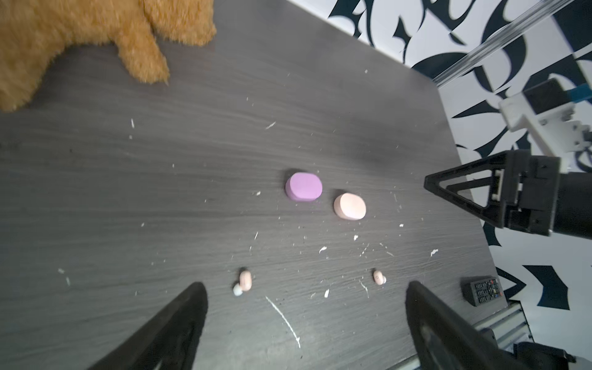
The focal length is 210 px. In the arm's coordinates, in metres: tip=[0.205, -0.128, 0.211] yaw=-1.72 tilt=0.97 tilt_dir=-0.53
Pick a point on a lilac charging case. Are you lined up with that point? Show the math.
Lilac charging case: at (303, 185)
Going straight down, the gripper lands at: (223, 281)
Error right in the picture ≈ 0.098 m
Error up in the picture ≈ 0.127 m
Picture right, in the arm's axes = (cos(yaw), sin(yaw)) = (cos(-1.72), sin(-1.72)) = (-0.149, -0.989)
Picture up, in the arm's axes = (-sin(yaw), cos(yaw)) = (0.989, -0.149)
Move = error right × picture right + error up × picture up = 0.098 × (-0.149, -0.989) + 0.127 × (0.989, -0.149) = (0.111, -0.116) m
Goal = tip + move = (0.205, -0.128) + (0.111, -0.116) = (0.316, -0.244) m
Length of the move = √(0.111² + (-0.116)²) = 0.161 m
Lined up (within 0.02 m)? 0.161 ≥ 0.02, so no
